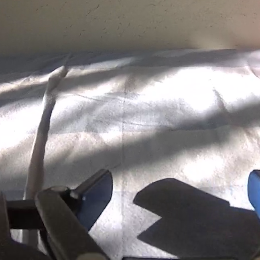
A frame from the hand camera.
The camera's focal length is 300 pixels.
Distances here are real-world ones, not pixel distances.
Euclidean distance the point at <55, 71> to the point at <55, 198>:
25 cm
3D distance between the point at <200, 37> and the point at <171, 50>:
4 cm
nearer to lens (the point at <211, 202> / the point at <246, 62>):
the point at <211, 202>
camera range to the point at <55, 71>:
32 cm
